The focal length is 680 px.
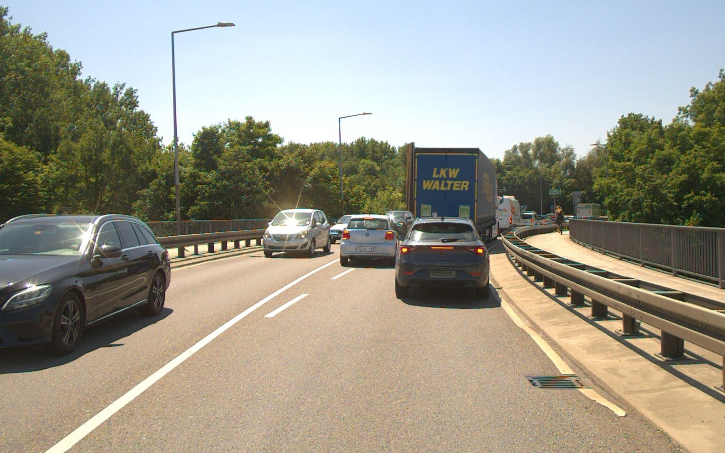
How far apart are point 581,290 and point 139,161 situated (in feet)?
191

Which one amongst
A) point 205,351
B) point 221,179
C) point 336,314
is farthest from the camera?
point 221,179

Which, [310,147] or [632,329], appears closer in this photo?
[632,329]

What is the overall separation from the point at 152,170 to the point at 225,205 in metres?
11.8

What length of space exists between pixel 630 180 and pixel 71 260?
62.0 metres

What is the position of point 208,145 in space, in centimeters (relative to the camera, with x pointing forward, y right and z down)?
(5266, -1184, -598)

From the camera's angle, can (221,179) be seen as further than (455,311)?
Yes

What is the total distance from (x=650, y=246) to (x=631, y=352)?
9.53 metres

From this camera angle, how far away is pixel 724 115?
74.6m

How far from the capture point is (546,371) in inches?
265

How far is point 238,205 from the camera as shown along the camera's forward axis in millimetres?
49110

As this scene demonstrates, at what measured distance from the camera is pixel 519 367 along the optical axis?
23.0 ft

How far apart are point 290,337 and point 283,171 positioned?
4331 cm

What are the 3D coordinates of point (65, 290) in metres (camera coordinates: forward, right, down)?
(7.52, -3.23, 0.67)

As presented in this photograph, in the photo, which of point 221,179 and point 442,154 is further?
point 221,179

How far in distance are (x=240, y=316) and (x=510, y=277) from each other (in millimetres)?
7538

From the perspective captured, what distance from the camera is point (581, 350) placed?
7.47 metres

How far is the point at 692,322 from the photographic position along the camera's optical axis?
18.6 feet

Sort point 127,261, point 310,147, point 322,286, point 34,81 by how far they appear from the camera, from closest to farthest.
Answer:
point 127,261, point 322,286, point 310,147, point 34,81

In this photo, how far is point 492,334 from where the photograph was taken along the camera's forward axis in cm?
898

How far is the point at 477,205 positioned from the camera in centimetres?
2670

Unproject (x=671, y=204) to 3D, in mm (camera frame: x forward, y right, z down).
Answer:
(57364, 26228, -1796)

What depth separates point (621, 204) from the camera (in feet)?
196
